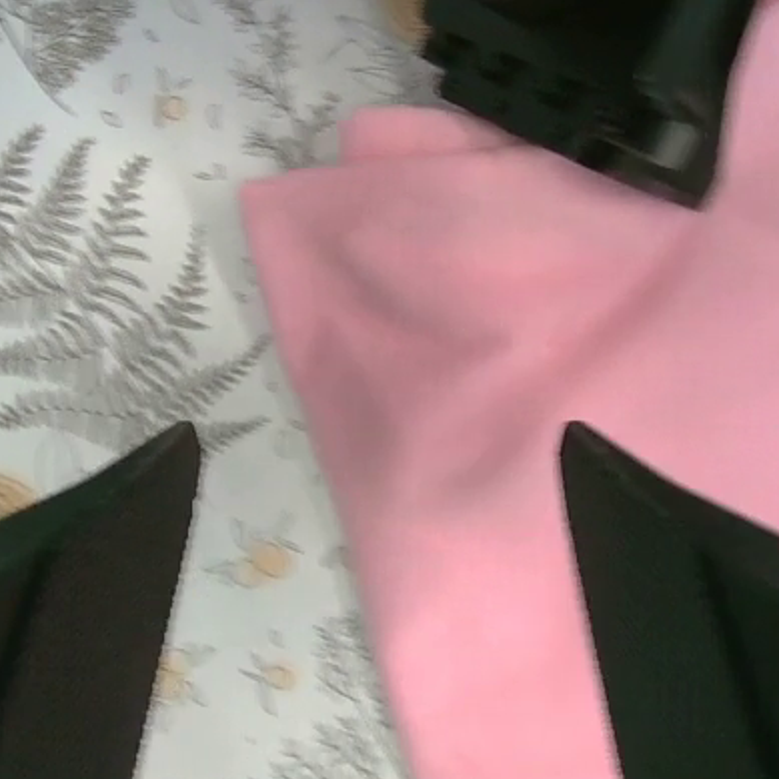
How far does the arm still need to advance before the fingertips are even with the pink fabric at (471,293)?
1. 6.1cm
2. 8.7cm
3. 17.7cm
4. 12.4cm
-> 2
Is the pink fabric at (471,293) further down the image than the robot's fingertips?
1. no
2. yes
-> 1
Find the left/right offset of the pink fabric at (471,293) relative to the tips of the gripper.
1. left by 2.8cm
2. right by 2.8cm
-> 2
